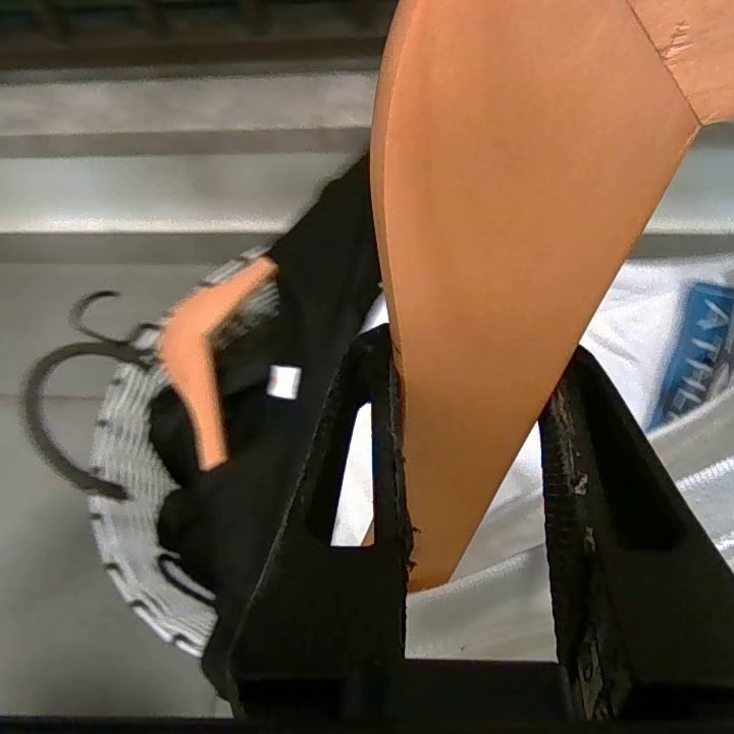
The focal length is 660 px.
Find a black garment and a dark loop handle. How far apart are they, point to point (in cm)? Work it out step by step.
Black garment: pixel (221, 513), depth ≈ 49.5 cm
Dark loop handle: pixel (86, 480), depth ≈ 51.0 cm
Gap in the image plane ≈ 11.3 cm
Depth gap = 51.0 - 49.5 = 1.5 cm
Straight-line distance = √(gap in the image plane² + depth gap²) = √(11.3² + 1.5²) = 11.4 cm
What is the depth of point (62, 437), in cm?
90.3
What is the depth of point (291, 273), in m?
0.557
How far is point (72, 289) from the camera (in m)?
1.026
